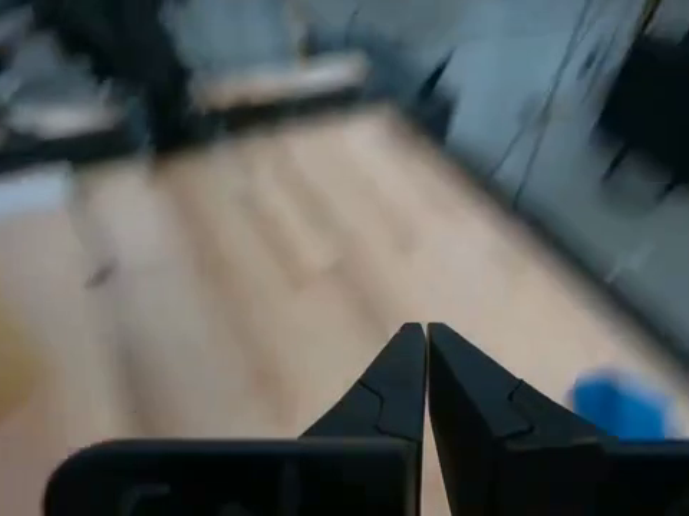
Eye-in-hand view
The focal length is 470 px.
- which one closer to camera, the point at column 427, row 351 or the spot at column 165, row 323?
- The point at column 427, row 351
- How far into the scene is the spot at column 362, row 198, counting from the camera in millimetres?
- 673 mm
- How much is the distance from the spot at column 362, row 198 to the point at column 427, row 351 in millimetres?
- 596 mm
